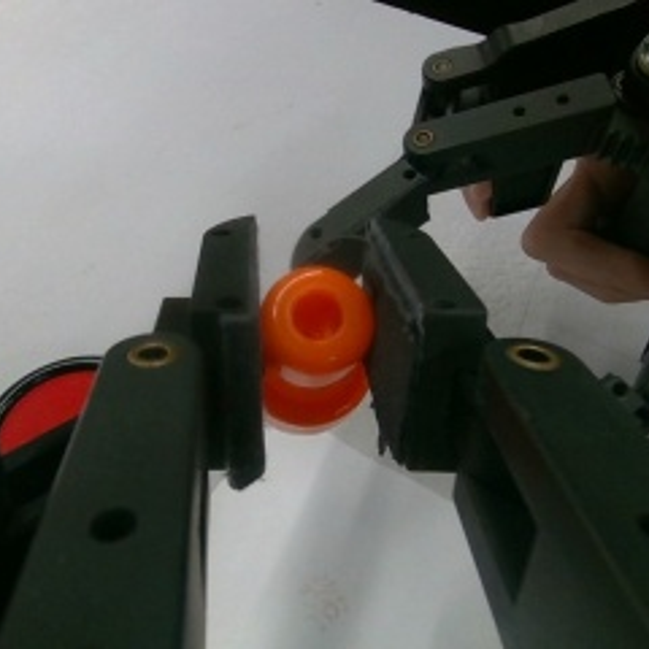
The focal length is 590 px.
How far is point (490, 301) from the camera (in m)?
0.27
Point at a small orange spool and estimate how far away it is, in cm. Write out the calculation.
Position in the image: (315, 315)
Edges: (316, 269), (316, 431)
Size in the image = 431 - 269 = 162 px
Real size ≈ 3.0 cm
Depth = focal length * real size / size in the image = 590 * 3.0 / 162 = 10.9 cm
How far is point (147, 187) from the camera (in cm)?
29.3
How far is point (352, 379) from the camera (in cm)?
10.8
